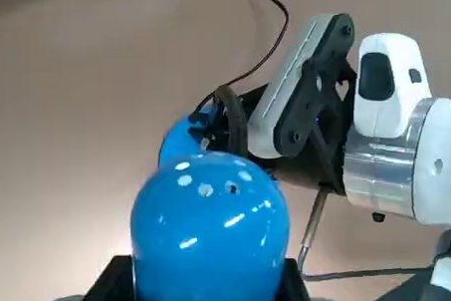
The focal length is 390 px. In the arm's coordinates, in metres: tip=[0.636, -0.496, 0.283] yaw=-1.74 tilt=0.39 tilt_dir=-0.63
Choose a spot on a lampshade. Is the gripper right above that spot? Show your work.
Lampshade: at (207, 256)
Where the gripper would land: (207, 273)
Offset right in the picture ≈ -0.005 m
Offset up in the picture ≈ 0.008 m
Picture right, in the arm's axes = (cos(yaw), sin(yaw)) = (cos(-1.74), sin(-1.74)) = (-0.168, -0.986)
Picture up, in the arm's axes = (-sin(yaw), cos(yaw)) = (0.986, -0.168)
Move = offset right × picture right + offset up × picture up = -0.005 × (-0.168, -0.986) + 0.008 × (0.986, -0.168) = (0.009, 0.004) m
Target = tip + move = (0.636, -0.496) + (0.009, 0.004) = (0.645, -0.492) m
Distance to move = √(0.009² + 0.004²) = 0.010 m
Lined up (within 0.02 m)? 0.010 < 0.02, so yes
